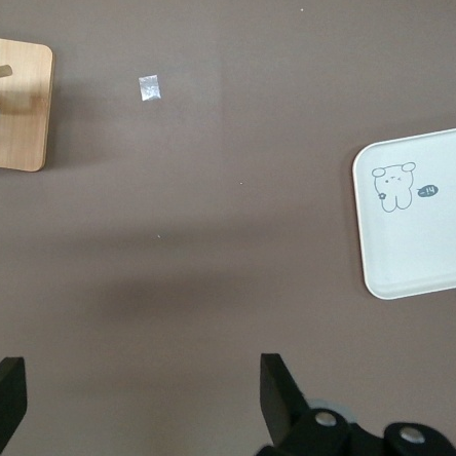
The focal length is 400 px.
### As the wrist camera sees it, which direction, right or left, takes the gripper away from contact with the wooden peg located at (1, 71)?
right

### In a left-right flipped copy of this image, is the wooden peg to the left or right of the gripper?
right

